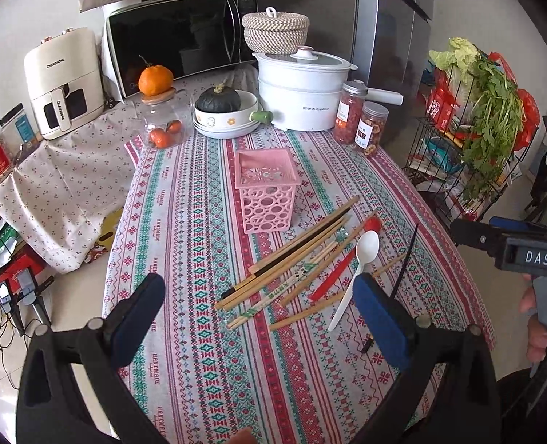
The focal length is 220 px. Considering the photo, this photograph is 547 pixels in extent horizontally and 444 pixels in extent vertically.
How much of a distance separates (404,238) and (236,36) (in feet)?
2.245

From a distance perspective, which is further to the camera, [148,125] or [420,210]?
[148,125]

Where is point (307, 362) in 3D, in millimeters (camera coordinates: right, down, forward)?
(41, 160, 217)

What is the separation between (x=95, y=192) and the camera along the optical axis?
523 mm

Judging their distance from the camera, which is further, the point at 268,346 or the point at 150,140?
the point at 150,140

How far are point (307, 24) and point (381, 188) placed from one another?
42.1 centimetres

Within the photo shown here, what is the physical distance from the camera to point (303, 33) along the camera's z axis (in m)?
0.386

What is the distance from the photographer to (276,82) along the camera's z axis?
41.5 cm

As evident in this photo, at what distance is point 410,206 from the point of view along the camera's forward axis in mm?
371

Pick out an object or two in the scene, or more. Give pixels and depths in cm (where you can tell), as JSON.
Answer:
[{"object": "black microwave", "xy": [181, 42], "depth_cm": 40.7}, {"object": "red plastic spoon", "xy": [341, 264], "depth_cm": 29.9}, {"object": "pink perforated plastic utensil basket", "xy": [268, 191], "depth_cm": 26.7}, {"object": "white lidded pot", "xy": [301, 93], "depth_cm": 41.5}, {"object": "white plastic spoon", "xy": [357, 271]}, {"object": "thin black chopstick", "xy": [404, 264], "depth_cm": 29.5}]

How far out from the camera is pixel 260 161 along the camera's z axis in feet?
0.995

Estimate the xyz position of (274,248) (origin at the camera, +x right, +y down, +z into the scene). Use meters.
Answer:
(0.002, 0.038, 0.314)

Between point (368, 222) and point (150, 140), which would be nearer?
point (368, 222)

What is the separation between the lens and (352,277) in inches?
11.33

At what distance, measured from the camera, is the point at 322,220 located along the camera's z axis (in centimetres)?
34.6

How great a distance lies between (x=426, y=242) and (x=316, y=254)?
20.6cm

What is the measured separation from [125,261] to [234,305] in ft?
0.601

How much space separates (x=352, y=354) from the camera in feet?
0.722
